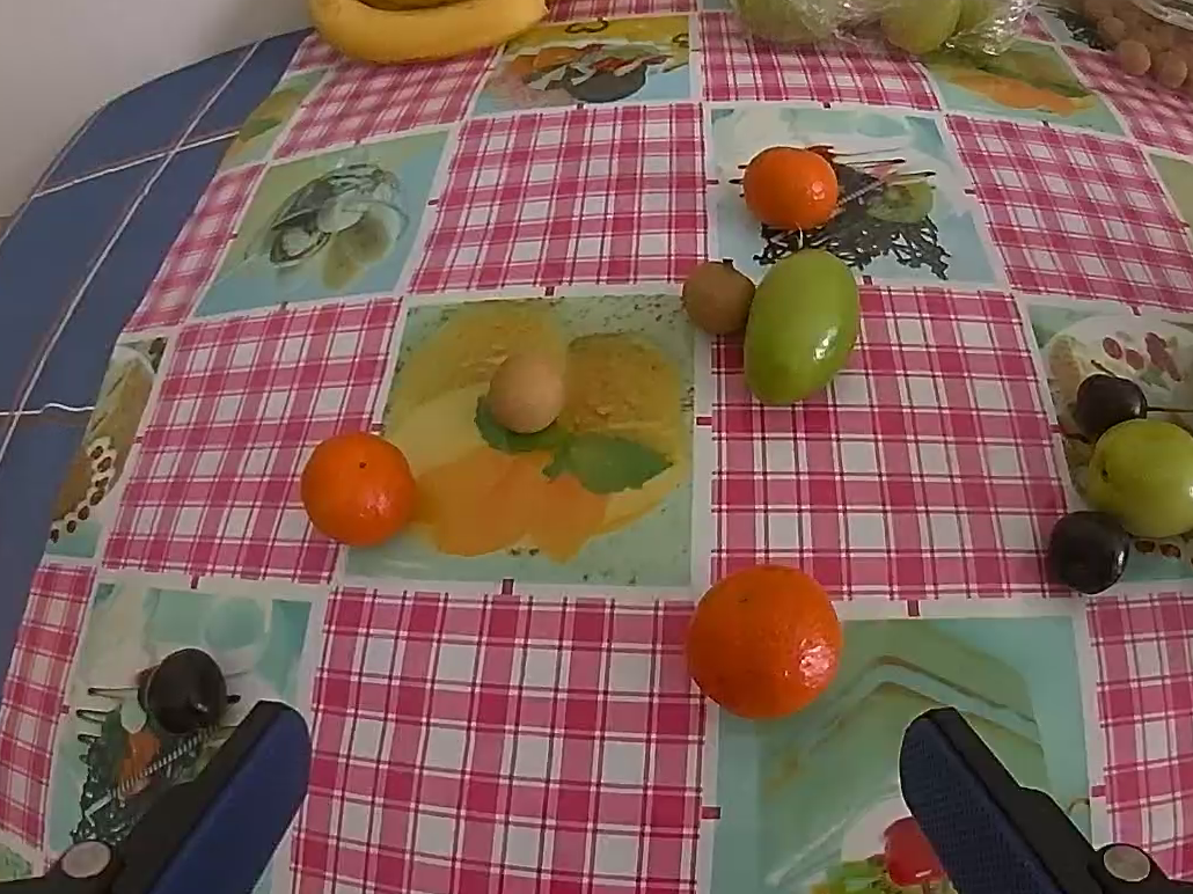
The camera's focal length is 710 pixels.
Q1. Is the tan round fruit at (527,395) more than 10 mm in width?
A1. Yes

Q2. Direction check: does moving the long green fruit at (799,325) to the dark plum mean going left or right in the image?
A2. left

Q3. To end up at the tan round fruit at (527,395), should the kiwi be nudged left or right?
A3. left

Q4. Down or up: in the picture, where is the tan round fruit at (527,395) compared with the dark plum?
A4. up

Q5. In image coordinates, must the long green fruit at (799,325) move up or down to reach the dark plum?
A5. down

